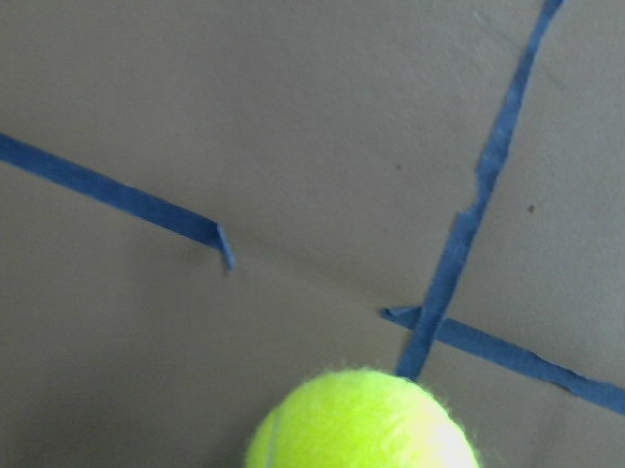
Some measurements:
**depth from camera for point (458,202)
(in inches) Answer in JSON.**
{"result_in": 7.8}

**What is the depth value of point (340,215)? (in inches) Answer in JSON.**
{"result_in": 7.7}

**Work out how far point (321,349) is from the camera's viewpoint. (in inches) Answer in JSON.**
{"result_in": 7.8}

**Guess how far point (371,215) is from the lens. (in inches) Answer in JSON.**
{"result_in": 7.8}

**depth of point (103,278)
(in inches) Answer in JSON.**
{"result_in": 7.7}

